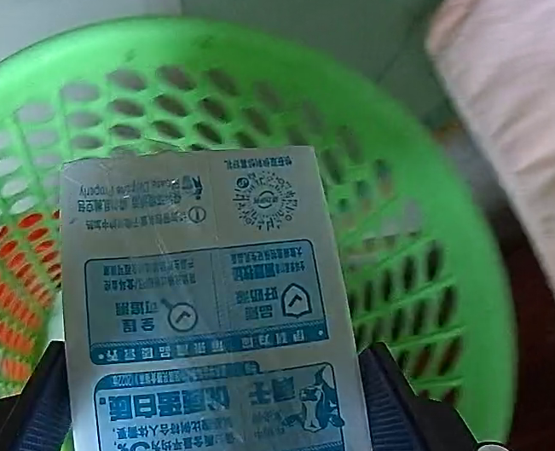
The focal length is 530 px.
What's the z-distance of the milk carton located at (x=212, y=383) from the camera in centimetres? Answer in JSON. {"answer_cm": 10.9}
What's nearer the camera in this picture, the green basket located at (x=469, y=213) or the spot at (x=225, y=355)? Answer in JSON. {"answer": "spot at (x=225, y=355)"}
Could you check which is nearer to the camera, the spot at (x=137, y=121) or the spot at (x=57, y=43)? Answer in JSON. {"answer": "spot at (x=57, y=43)"}
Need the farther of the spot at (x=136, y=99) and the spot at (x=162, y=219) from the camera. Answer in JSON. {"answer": "spot at (x=136, y=99)"}
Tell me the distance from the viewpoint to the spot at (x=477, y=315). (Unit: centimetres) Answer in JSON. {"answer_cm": 23.7}
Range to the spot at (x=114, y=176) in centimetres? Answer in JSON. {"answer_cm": 12.4}
